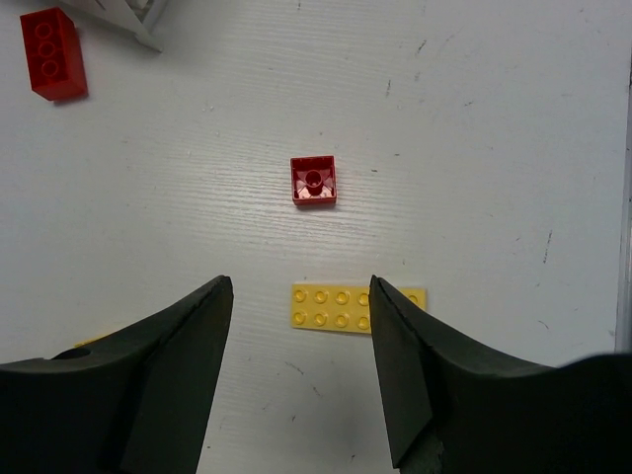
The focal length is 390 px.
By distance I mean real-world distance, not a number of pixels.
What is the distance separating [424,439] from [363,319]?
0.625 ft

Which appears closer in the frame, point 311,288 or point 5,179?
point 311,288

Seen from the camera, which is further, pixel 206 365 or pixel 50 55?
pixel 50 55

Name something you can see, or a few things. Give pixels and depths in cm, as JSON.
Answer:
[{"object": "small red brick", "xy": [314, 181], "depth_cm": 28.7}, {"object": "flat yellow plate", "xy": [341, 308], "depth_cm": 27.3}]

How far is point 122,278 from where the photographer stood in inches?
11.85

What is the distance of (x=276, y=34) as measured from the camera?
0.317m

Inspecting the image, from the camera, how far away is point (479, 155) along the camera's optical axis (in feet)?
0.982

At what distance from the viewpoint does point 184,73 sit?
317 millimetres

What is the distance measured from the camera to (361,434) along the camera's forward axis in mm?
282

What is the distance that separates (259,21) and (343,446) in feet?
1.123

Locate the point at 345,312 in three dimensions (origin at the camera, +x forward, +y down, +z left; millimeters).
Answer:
(272, 49, -20)

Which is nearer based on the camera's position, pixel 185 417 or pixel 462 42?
pixel 185 417

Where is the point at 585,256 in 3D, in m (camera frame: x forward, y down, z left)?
(0.288, 0.010, -0.202)

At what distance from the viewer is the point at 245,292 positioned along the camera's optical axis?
29.6 cm

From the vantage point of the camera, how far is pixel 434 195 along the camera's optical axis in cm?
29.8

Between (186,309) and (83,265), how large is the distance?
0.807 ft

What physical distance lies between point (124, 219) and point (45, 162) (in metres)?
0.085

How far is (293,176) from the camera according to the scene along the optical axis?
11.21 inches
